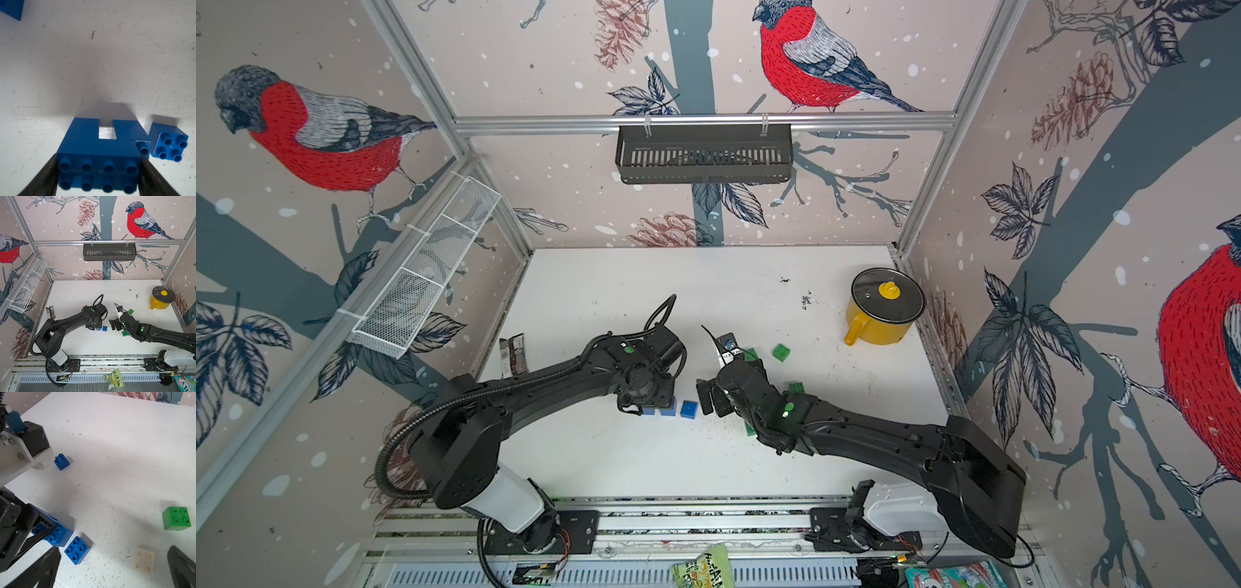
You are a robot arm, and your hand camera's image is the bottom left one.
How much farther forward along the approach axis is the white brick at <144, 559> than the fingertips in mm? Answer in JSON.
Answer: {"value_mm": 51}
How much farther forward along the approach axis is the blue cube at <77, 550> than the fingertips in mm? Answer in JSON.
Answer: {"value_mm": 67}
Left/right offset of the blue cube at <77, 550> with respect to the end effector in mm? Answer in JSON. Use signs: + is right.
Answer: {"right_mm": -66}
Before approaching the white brick at <144, 559>, how far must I move horizontally and vertically to be lined up in mm? Answer in JSON. Positive means right and down.
Answer: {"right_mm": 49, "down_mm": 88}
